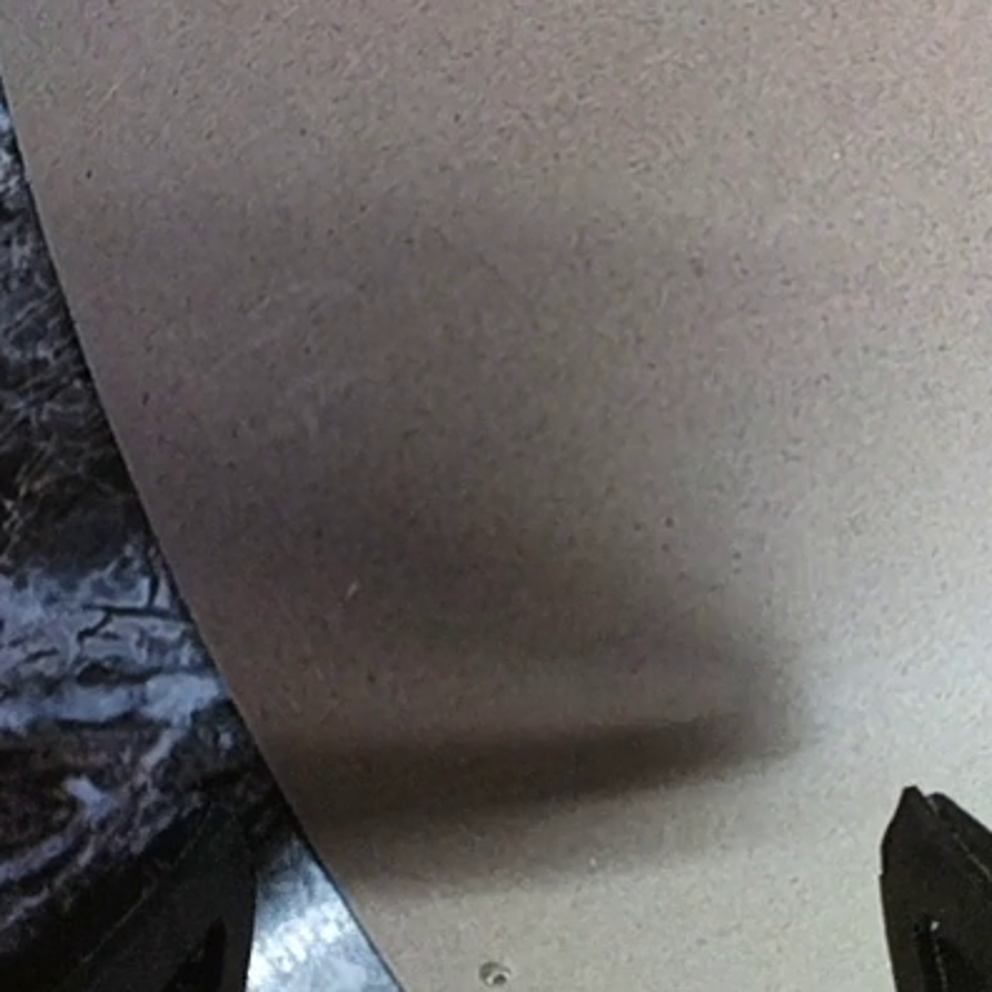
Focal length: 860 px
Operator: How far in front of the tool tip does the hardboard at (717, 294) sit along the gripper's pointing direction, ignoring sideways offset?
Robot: 0.046 m
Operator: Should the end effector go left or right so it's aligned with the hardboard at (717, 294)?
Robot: Right
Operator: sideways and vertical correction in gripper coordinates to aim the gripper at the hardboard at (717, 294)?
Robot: Right: 0.020 m, then up: 0.055 m
